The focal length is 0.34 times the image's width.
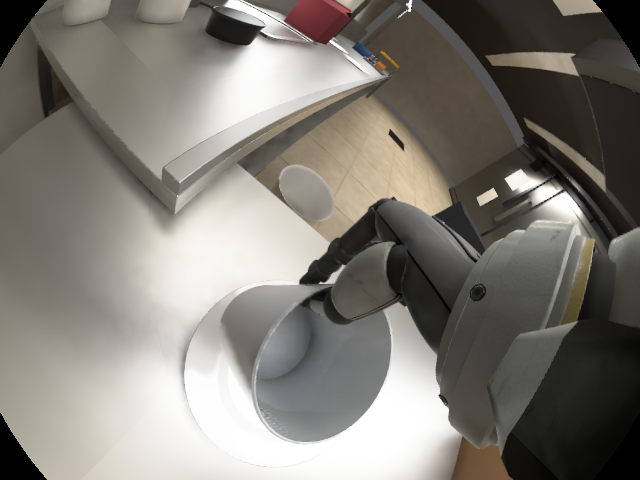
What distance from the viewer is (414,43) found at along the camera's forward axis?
450.6 cm

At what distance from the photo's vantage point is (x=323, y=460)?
20.4 cm

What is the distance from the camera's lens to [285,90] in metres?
0.44

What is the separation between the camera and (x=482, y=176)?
4746mm

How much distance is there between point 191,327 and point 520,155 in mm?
6888

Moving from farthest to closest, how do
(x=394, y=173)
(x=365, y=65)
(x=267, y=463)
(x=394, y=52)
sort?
1. (x=394, y=52)
2. (x=394, y=173)
3. (x=365, y=65)
4. (x=267, y=463)

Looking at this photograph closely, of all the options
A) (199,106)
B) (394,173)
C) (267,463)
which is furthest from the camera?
(394,173)

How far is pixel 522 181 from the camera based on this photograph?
3.38 m

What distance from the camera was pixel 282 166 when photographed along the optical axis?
1671 millimetres

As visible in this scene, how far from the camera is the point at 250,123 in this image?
0.928 feet

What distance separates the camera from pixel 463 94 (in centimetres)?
505.3

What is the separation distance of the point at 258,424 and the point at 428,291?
0.26m

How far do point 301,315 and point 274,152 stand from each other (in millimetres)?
1087

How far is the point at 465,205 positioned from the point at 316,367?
602.5cm

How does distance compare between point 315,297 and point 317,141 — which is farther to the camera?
point 317,141

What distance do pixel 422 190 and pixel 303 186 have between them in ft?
10.49

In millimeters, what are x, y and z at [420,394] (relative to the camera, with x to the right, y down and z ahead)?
(230, 354, 378)

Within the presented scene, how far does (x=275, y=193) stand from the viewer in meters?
1.14

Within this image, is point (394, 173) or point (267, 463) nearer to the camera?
point (267, 463)

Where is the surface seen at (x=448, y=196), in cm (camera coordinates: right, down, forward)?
(363.9, -123.2, 538.8)

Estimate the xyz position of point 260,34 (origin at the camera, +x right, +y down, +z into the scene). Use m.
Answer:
(-0.229, -0.791, 0.556)

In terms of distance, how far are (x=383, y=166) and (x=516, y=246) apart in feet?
10.73

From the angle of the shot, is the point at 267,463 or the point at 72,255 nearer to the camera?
the point at 72,255
